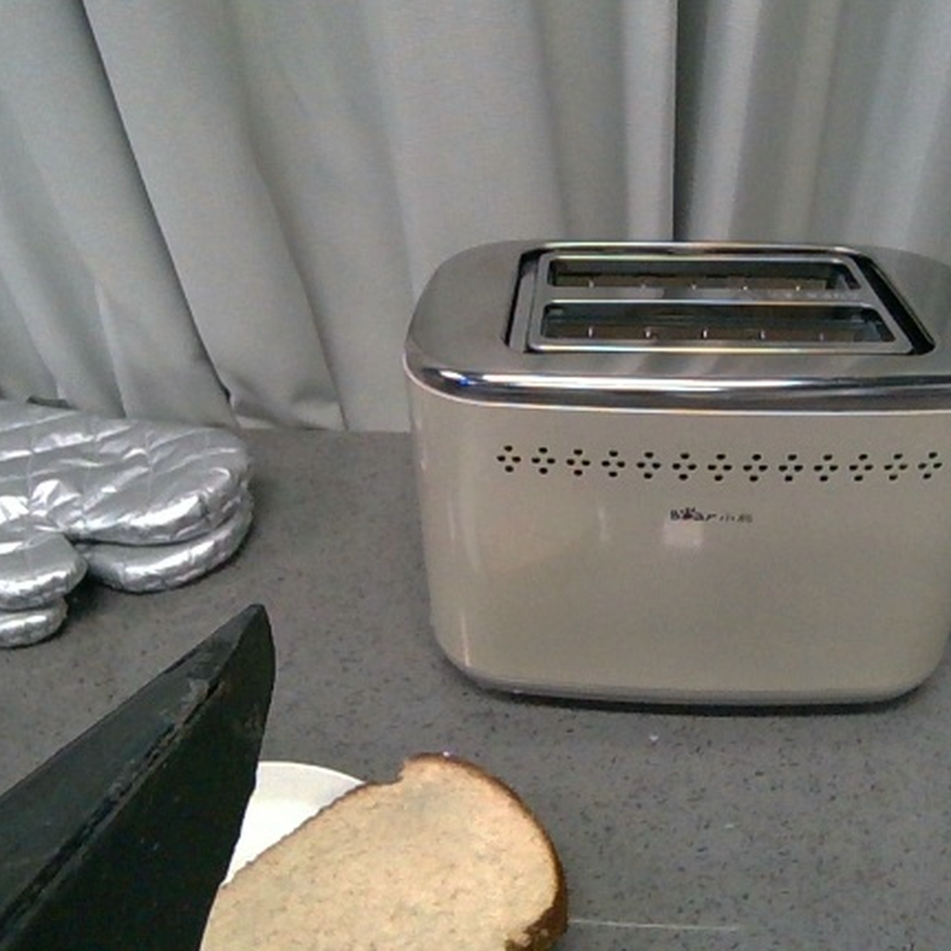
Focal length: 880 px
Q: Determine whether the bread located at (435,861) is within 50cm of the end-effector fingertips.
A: yes
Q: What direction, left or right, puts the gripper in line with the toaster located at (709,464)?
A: right
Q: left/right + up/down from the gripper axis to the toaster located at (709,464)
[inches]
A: 2.1 to the right / 4.3 down
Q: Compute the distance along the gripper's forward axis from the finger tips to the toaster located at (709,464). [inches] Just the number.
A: 8.2
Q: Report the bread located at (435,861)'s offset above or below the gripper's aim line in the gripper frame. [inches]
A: 8.9 down
